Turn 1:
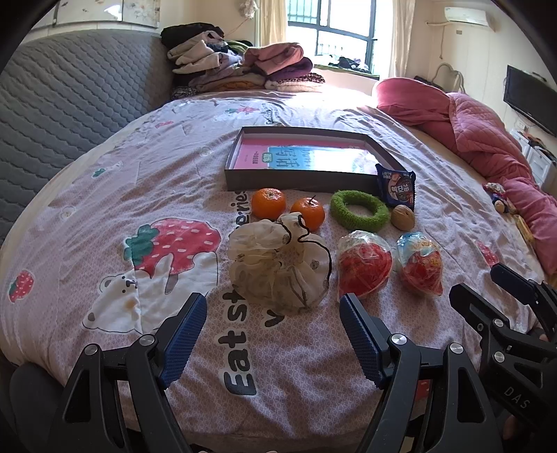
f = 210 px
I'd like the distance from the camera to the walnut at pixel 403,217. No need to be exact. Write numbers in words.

Twenty-three centimetres

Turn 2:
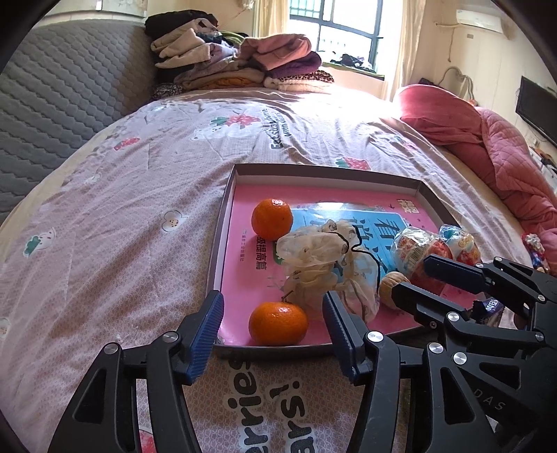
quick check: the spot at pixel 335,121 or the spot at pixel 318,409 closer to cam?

The spot at pixel 318,409

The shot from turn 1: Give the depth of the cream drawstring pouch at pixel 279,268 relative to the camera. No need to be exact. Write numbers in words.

Seventeen centimetres

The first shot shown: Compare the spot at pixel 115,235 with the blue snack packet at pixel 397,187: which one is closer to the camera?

The spot at pixel 115,235

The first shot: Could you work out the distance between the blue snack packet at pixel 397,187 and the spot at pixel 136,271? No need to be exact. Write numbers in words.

Thirty-five centimetres

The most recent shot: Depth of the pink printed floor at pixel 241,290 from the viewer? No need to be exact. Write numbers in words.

Eighteen centimetres

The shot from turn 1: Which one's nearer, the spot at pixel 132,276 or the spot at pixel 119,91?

The spot at pixel 132,276

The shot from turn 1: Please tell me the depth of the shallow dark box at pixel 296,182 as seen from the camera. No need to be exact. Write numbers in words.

Twenty-nine centimetres

